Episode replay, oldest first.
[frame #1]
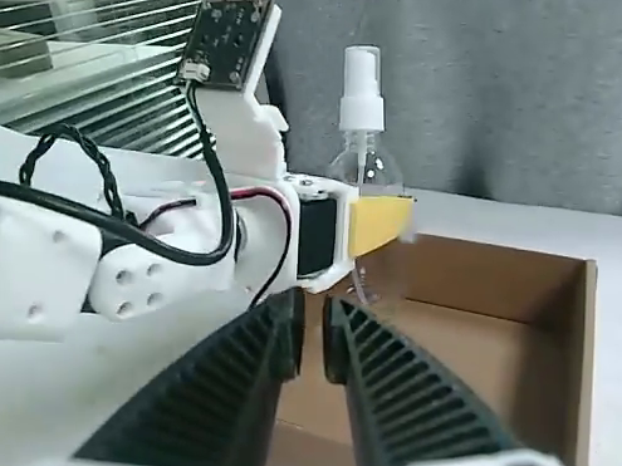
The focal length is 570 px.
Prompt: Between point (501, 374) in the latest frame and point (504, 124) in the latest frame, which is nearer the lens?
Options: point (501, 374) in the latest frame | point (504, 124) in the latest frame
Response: point (501, 374) in the latest frame

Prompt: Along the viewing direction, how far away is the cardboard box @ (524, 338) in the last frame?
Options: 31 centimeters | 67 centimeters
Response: 31 centimeters

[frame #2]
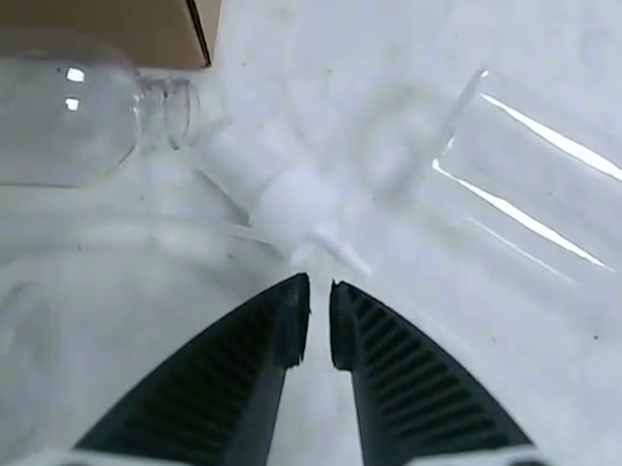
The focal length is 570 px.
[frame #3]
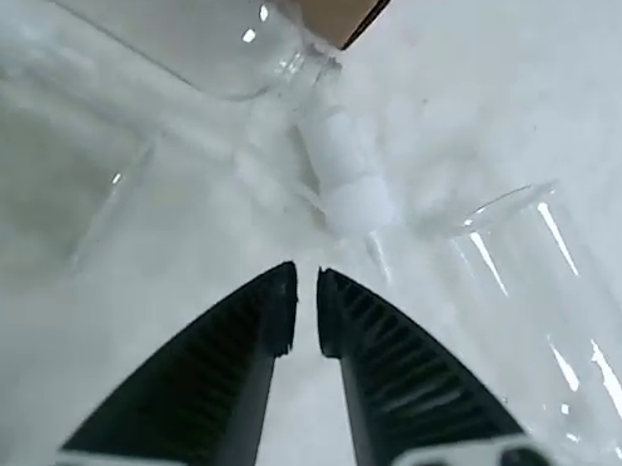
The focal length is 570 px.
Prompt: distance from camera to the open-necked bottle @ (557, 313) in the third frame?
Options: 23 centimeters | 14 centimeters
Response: 23 centimeters

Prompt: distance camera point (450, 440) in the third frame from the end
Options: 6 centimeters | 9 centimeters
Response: 9 centimeters

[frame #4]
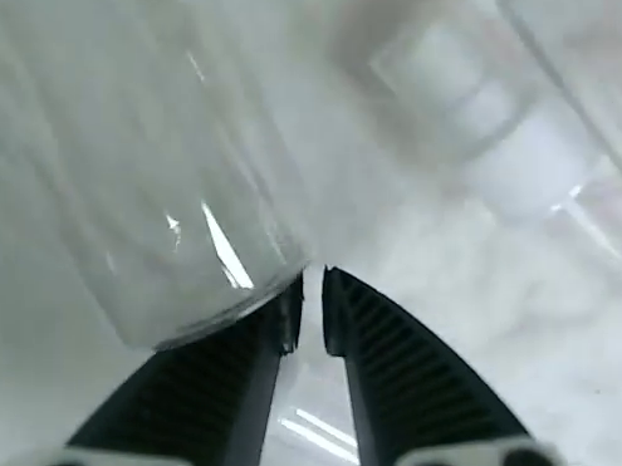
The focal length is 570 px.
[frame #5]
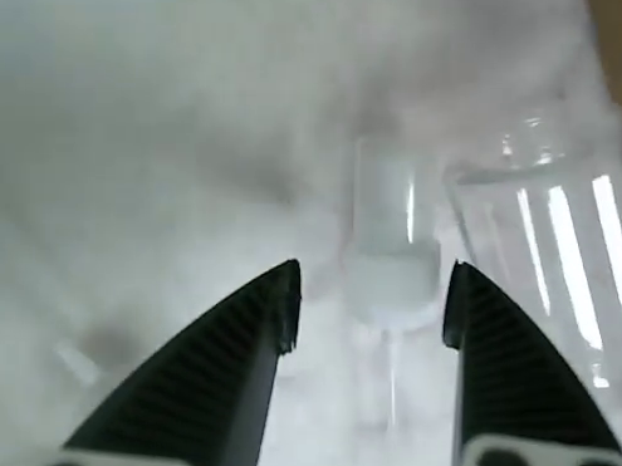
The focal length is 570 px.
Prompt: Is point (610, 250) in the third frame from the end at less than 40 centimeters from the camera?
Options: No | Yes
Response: Yes

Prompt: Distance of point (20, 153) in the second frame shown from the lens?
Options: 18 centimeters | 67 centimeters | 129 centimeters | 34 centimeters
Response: 18 centimeters

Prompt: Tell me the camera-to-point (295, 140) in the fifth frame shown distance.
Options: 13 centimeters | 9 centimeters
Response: 13 centimeters

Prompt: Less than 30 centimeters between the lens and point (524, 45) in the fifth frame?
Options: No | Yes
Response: Yes

